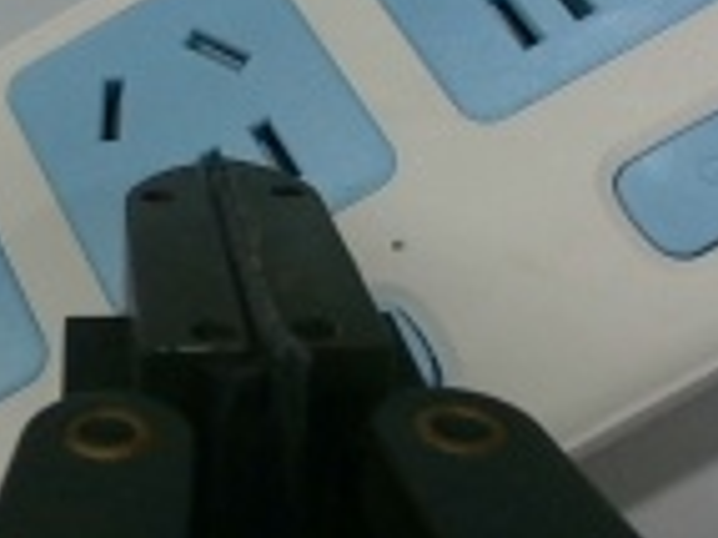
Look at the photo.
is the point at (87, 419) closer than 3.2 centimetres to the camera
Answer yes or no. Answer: No
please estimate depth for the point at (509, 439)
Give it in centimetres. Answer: Depth: 7.4 centimetres.
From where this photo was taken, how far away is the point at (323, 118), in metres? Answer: 0.120 metres or so.
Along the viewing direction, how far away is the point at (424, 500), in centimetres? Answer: Somewhere near 6.7 centimetres.
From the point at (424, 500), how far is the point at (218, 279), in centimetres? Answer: About 2.6 centimetres, straight-line.
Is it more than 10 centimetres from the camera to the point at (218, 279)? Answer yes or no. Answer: No
